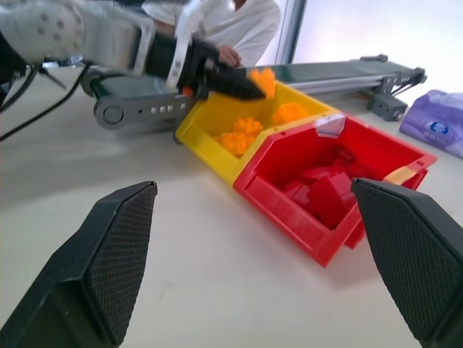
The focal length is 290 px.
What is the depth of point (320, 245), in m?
0.224
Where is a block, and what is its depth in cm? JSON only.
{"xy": [262, 79], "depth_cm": 38.4}
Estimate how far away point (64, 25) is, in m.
0.263
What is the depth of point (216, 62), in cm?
33.1
